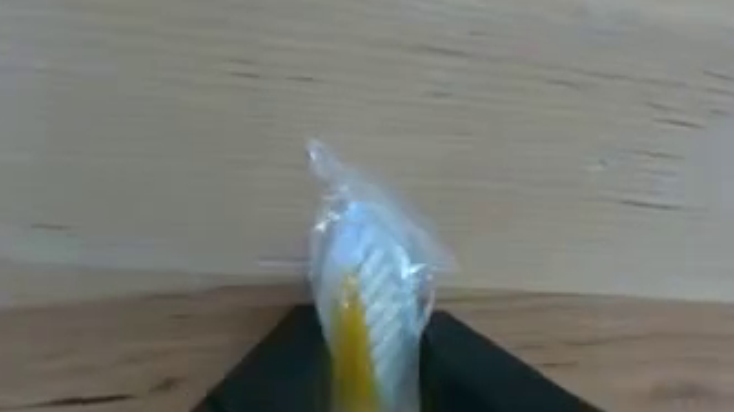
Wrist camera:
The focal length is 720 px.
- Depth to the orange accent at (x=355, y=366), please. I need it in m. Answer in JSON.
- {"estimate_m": 0.093}
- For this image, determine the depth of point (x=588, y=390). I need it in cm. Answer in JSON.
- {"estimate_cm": 11.5}
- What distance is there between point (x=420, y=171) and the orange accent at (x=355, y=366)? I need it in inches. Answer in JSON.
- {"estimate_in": 1.1}
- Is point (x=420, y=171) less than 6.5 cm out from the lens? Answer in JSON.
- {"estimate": false}
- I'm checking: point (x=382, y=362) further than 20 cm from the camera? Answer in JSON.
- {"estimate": false}
